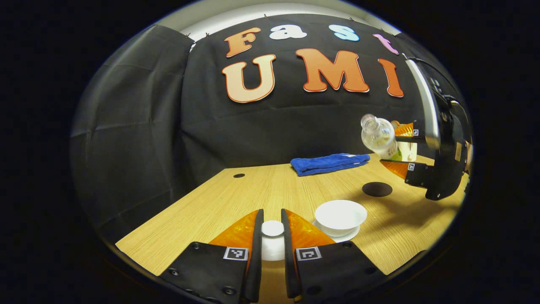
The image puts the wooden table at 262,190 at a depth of 43.7 cm.
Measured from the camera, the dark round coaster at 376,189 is 28.8 cm away.
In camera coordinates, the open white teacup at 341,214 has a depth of 17.4 cm.
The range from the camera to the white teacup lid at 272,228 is 10.3 cm.
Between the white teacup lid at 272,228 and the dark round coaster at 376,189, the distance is 36.1 cm.
